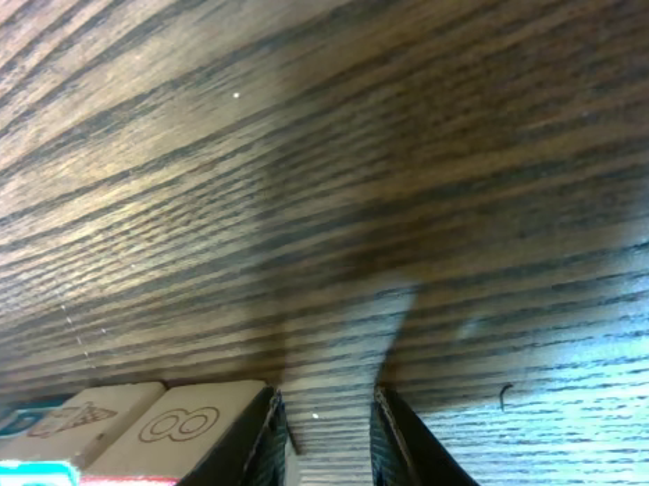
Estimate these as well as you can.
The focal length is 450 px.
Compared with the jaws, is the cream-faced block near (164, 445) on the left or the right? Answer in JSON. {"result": "left"}
